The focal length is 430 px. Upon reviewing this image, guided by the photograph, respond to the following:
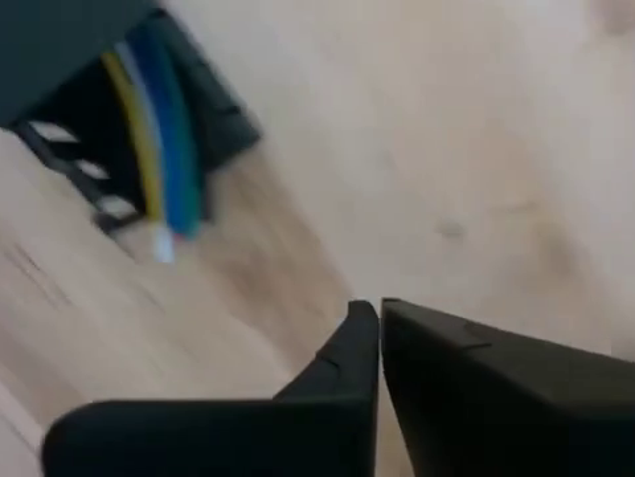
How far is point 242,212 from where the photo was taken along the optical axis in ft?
0.556

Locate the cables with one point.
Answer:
(158, 146)

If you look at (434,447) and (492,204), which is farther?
(492,204)

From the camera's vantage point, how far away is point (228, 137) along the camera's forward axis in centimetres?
16.3

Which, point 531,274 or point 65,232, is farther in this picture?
point 531,274

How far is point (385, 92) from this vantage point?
0.543ft

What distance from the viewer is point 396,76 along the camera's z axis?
16.5cm

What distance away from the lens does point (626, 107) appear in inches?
6.89

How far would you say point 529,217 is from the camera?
0.595 ft

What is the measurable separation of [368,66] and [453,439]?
5.43 inches

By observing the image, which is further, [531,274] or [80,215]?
[531,274]

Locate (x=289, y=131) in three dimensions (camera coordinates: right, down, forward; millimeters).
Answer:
(-11, -41, 165)

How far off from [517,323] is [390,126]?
0.107 m

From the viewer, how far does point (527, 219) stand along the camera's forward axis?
181mm

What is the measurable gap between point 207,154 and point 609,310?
0.193 m

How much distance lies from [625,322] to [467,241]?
0.093m

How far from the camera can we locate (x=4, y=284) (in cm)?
16.7

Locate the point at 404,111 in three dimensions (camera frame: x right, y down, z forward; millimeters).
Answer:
(34, -50, 168)
